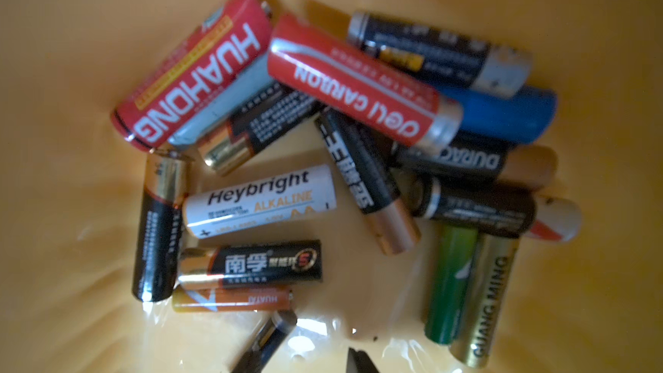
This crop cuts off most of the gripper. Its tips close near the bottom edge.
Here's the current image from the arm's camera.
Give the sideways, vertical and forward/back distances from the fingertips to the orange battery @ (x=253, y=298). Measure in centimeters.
Left by 1.8cm; up by 2.1cm; forward by 0.9cm.

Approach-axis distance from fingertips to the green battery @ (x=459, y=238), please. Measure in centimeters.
1.4cm.

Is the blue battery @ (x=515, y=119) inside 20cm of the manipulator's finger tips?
Yes.

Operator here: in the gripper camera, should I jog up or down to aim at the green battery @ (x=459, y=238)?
Up.

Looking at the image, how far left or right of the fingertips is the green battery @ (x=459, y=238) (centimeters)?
Right by 5.4cm.

